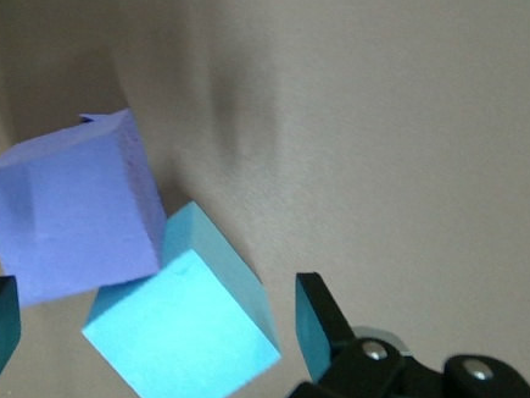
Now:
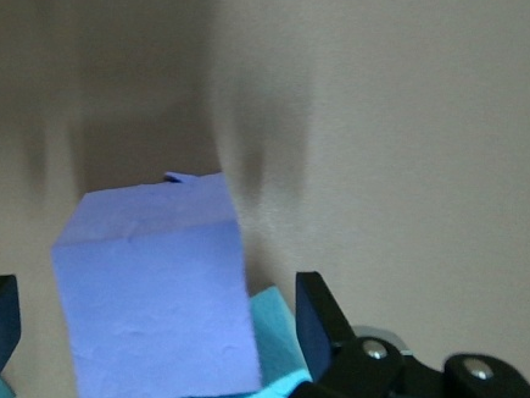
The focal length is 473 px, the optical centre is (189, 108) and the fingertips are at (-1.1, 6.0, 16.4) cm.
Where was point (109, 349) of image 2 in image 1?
[30, 256]
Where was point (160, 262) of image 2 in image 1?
[57, 176]
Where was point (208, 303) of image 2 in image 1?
[103, 205]
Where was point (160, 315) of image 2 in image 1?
[66, 221]
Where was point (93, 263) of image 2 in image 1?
[3, 185]
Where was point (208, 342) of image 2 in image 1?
[110, 238]
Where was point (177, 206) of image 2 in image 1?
[78, 135]
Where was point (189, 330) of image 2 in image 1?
[92, 230]
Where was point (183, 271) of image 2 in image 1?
[77, 181]
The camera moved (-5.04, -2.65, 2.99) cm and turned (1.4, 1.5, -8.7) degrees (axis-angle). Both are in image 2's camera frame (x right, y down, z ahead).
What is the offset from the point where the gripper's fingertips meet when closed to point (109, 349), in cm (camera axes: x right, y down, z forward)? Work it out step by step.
In image 1: (30, 256)
Lens distortion: small
With the camera's turn undone = (30, 256) rotated by (-1.4, -1.5, 8.7) degrees = (-7, 243)
Parallax in x = -7 - 109 = -116 px
Pixels from centre = -7 - 189 = -196 px
Depth = (focal length * move right - pixels from centre * move ahead) / parallax = (473 * (-5.04) - (-196) * 2.99) / (-116) = (-2383.92 - (-586.04)) / (-116) = -1797.88 / (-116) = 15.5 cm
Right of the camera = (x - centre x) * depth / focal length = (109 - 189) * 15.5 / 473 = -2.6 cm
Down from the camera = (y - centre y) * depth / focal length = (349 - 108) * 15.5 / 473 = 7.9 cm
Offset = (right, down, depth) - fingertips = (-2.6, 7.9, 15.5) - (-1.1, 6.0, 16.4) = (-1.5, 1.9, -0.9) cm
Between the fingers? no
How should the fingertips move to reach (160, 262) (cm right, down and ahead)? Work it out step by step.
In image 1: (57, 176)
Lens distortion: small
With the camera's turn undone = (57, 176) rotated by (-1.4, -1.5, 8.7) degrees = (33, 166)
Parallax in x = 33 - 160 = -127 px
Pixels from centre = 33 - 189 = -156 px
Depth = (focal length * move right - pixels from centre * move ahead) / parallax = (473 * (-5.04) - (-156) * 2.99) / (-127) = (-2383.92 - (-466.44)) / (-127) = -1917.48 / (-127) = 15.1 cm
Right of the camera = (x - centre x) * depth / focal length = (160 - 189) * 15.1 / 473 = -0.9 cm
Down from the camera = (y - centre y) * depth / focal length = (262 - 108) * 15.1 / 473 = 4.9 cm
Offset = (right, down, depth) - fingertips = (-0.9, 4.9, 15.1) - (-1.1, 6.0, 16.4) = (0.2, -1.1, -1.3) cm
Between the fingers? maybe
